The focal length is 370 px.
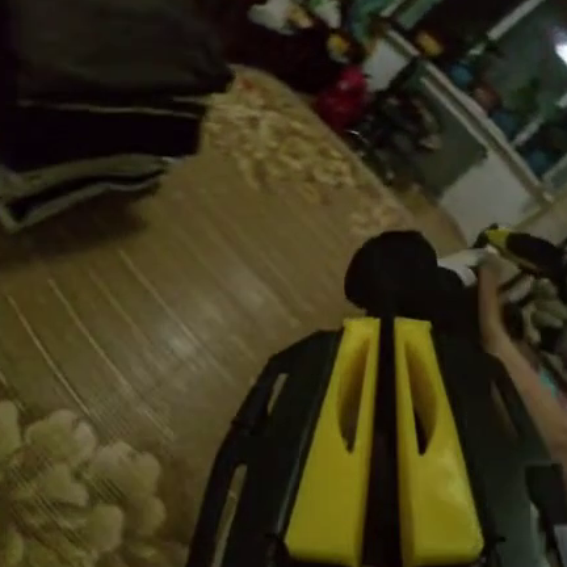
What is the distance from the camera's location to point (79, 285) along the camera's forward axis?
47.4 cm

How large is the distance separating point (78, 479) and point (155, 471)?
8.8cm

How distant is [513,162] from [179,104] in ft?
11.657

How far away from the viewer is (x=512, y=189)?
3.099 meters

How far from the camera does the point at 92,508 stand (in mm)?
314

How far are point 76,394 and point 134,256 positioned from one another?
0.231m

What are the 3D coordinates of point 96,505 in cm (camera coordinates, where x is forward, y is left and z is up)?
(31.8, 20.6, -21.0)

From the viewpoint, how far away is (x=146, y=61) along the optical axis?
1.487ft

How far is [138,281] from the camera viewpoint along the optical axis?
0.530 m

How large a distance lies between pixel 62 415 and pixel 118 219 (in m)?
0.320

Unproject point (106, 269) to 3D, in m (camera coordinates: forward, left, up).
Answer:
(0.512, 0.252, 0.026)

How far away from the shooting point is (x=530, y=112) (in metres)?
2.884

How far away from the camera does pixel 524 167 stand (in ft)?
9.843

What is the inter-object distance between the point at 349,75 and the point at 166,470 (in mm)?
3108

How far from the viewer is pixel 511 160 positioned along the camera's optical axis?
3042mm

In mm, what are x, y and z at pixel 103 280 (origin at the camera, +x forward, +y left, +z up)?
(499, 252, 11)

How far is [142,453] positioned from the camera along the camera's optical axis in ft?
1.249
